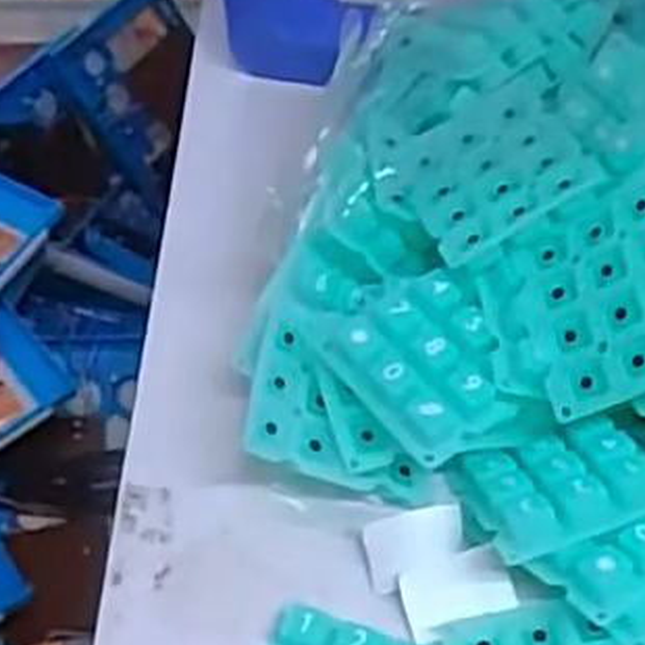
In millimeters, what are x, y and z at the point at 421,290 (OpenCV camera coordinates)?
(29, -9, 335)

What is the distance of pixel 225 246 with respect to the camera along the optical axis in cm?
43.8

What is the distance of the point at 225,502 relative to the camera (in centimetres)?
34.2

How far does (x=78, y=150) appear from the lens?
3.167 ft

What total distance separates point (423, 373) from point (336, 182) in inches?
2.93

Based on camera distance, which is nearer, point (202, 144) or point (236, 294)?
point (236, 294)

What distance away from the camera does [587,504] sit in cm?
29.8

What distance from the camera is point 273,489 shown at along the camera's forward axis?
34.3 centimetres

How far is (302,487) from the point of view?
341 mm

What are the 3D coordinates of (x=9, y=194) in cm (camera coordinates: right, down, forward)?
(-18.8, -7.7, 71.7)

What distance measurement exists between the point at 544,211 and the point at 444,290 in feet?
0.119

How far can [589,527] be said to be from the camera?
0.293 m

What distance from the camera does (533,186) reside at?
1.094 ft

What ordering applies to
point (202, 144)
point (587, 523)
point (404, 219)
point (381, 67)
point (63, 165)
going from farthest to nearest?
1. point (63, 165)
2. point (202, 144)
3. point (381, 67)
4. point (404, 219)
5. point (587, 523)

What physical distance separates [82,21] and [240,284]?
2.104 ft

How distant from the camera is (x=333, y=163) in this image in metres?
0.369

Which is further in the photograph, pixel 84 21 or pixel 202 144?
pixel 84 21

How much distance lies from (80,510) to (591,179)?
0.496 meters

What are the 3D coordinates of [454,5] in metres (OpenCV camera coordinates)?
(0.046, -0.110, 0.400)

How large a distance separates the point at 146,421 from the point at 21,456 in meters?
0.418

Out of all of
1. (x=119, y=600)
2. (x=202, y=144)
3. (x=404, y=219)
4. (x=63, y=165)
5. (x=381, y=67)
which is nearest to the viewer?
(x=119, y=600)

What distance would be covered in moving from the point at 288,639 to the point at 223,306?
0.143 metres

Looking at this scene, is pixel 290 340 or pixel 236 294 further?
pixel 236 294
